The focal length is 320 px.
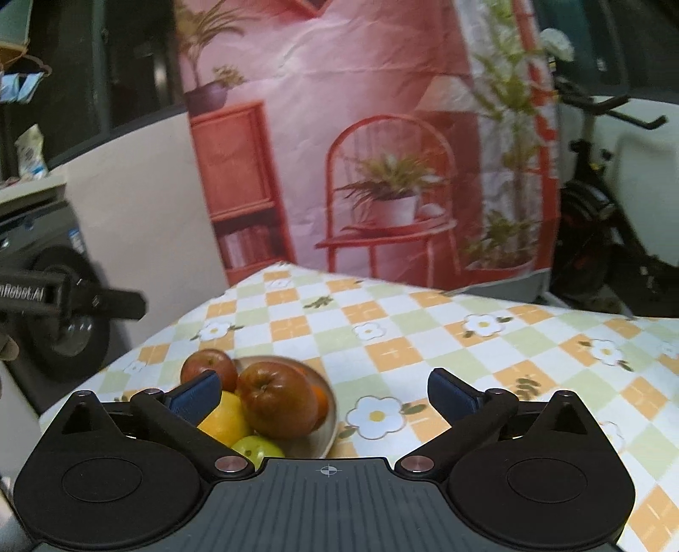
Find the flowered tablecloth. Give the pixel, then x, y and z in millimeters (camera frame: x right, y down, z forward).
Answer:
(424, 339), at (124, 53, 381)

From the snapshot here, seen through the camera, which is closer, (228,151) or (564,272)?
(228,151)

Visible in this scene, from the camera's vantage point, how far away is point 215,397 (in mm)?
124

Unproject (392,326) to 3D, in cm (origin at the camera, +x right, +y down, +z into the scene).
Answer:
(9.0, 4.0, 41.8)

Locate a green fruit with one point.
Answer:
(257,450)

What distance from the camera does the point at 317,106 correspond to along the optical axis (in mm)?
738

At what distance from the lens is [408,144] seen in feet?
2.680

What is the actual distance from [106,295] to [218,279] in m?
1.073

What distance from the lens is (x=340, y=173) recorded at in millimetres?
830

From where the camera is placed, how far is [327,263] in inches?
37.08

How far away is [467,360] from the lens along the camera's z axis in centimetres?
33.0

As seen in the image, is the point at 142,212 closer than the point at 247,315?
No

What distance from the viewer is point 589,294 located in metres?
0.957

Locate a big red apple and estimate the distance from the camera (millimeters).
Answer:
(277, 401), 218 millimeters

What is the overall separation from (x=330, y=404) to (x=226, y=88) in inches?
31.62

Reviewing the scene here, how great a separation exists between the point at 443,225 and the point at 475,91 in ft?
1.535

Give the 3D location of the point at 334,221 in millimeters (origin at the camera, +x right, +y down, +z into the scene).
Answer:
(27, -216, 889)

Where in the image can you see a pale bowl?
[328, 419]

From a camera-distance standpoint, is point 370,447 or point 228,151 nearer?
point 370,447

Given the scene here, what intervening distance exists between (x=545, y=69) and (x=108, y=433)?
1.388 metres

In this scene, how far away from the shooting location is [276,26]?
2.019 ft

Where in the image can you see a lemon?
(227,420)

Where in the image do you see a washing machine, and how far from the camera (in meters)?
(61, 347), 0.837 meters
